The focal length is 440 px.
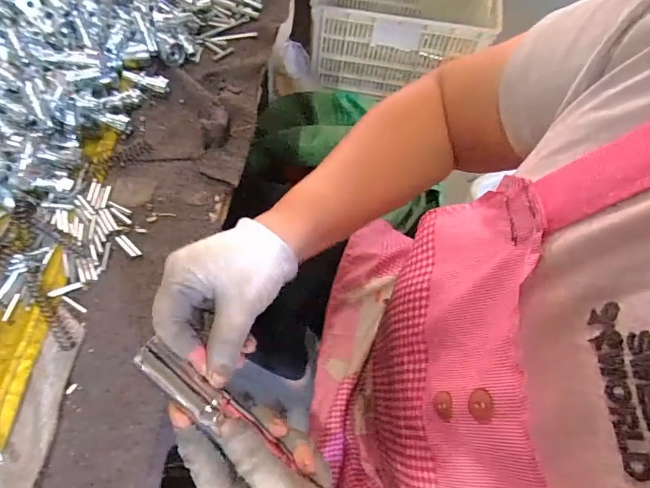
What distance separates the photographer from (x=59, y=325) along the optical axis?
0.345 metres

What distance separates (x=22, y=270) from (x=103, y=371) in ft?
0.415

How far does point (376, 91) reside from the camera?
4.408 feet

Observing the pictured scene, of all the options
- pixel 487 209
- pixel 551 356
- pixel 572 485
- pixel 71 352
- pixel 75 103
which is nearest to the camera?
pixel 572 485

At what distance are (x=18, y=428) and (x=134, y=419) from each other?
87 mm

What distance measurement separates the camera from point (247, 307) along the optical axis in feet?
0.930

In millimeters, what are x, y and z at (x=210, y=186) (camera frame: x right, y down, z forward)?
(-117, -57, 434)

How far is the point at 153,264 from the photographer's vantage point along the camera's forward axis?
38.6 centimetres

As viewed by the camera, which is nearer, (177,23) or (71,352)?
(71,352)

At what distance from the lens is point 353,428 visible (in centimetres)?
51.4

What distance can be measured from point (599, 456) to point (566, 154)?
0.144m

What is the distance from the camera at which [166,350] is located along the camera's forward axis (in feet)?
0.900

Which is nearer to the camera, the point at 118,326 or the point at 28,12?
the point at 118,326

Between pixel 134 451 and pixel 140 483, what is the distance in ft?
0.074

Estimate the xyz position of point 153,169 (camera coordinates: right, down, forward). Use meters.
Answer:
(-0.180, -0.077, 0.443)

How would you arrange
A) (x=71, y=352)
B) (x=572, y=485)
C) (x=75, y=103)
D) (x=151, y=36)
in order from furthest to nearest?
(x=151, y=36), (x=75, y=103), (x=71, y=352), (x=572, y=485)

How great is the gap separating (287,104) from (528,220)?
24.96 inches

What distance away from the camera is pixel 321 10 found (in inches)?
45.55

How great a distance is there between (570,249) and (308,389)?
756 millimetres

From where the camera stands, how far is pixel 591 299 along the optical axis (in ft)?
0.713

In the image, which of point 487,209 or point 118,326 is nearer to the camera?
point 487,209

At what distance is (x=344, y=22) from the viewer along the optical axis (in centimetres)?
118.4

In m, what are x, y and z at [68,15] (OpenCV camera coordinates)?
(-0.269, -0.237, 0.437)
